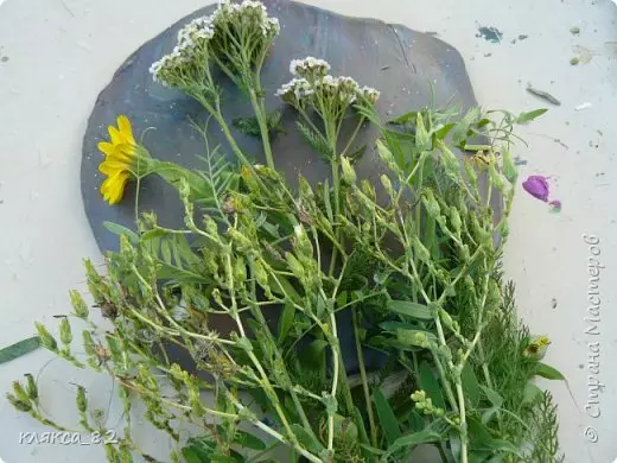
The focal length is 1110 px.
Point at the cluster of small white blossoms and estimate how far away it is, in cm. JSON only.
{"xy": [322, 84], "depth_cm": 51.4}
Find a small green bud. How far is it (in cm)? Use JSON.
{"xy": [94, 281], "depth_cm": 45.1}
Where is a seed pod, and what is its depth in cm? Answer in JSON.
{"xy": [420, 133], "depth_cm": 46.2}
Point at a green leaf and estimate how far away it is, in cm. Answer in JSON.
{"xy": [386, 417], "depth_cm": 48.4}
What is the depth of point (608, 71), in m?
0.61
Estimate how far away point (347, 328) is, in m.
0.55
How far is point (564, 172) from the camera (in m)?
0.59
